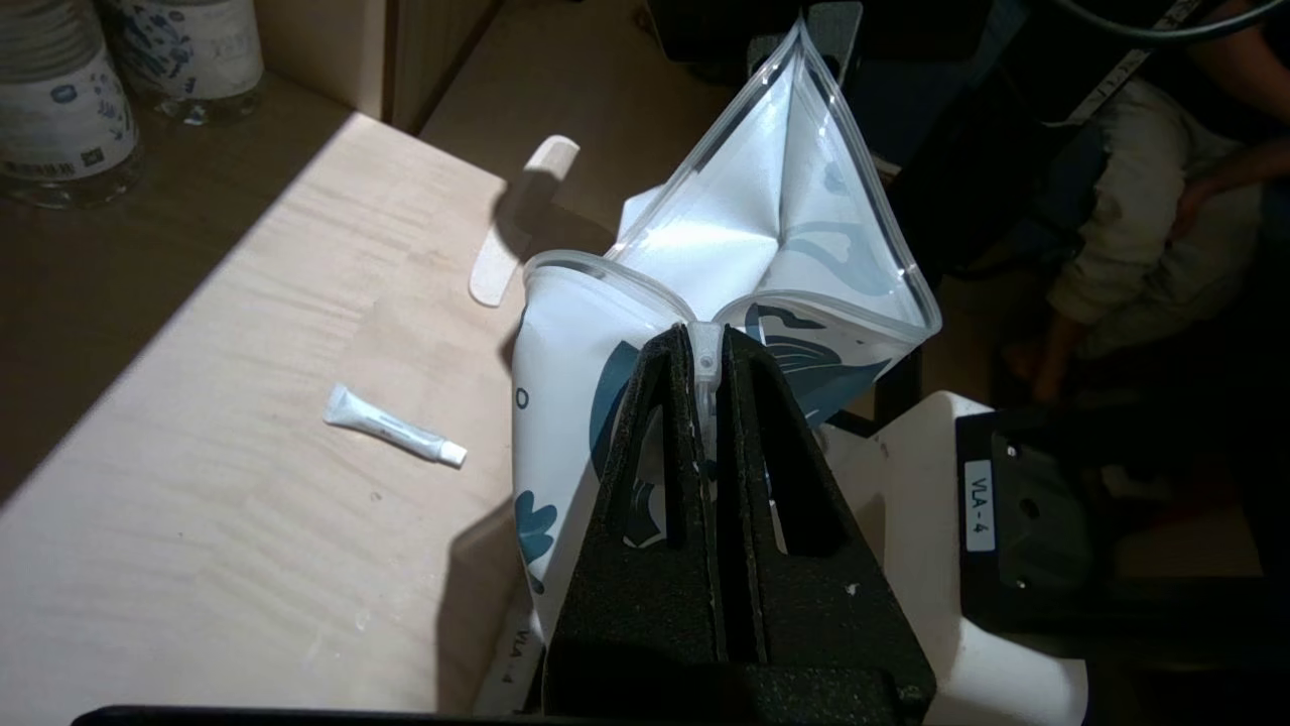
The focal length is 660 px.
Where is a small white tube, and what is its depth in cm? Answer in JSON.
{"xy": [394, 426], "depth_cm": 32.6}
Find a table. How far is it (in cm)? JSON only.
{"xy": [203, 525], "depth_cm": 28.4}
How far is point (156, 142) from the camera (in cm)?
36.3
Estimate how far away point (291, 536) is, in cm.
29.4
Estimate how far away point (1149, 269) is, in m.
1.404
